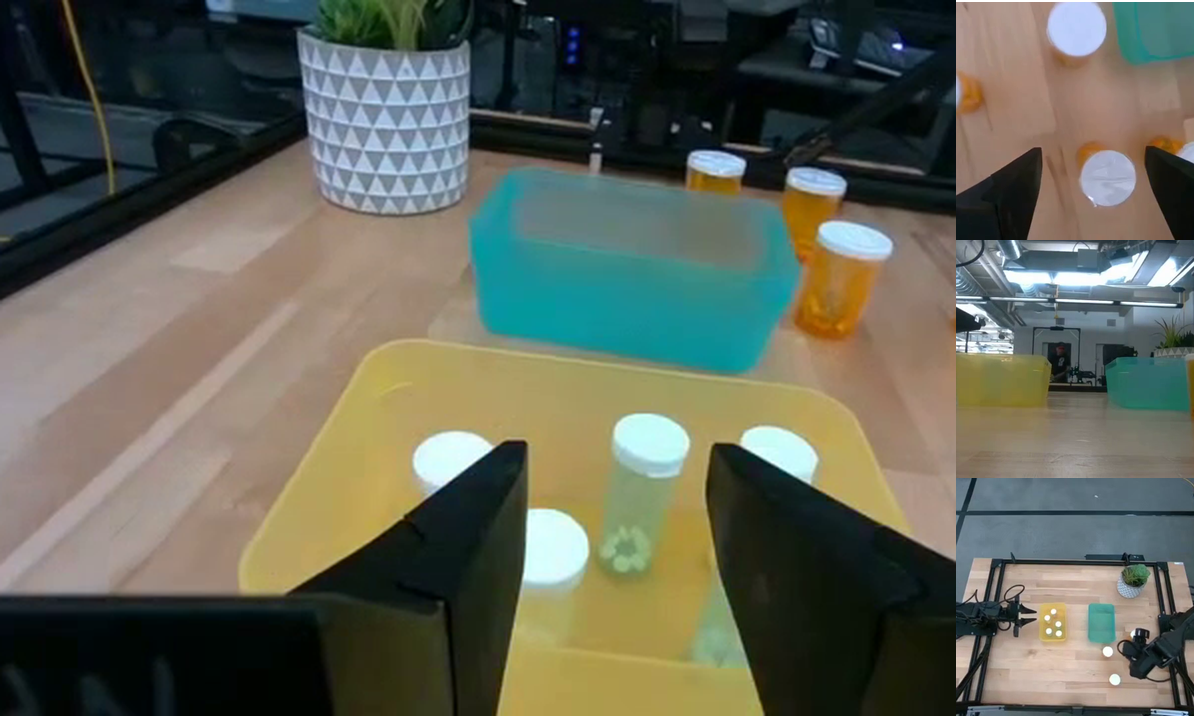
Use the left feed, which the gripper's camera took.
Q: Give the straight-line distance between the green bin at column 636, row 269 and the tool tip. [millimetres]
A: roughly 254mm
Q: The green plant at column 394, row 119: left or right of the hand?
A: I'm going with left.
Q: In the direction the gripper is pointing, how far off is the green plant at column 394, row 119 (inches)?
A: 16.6in.
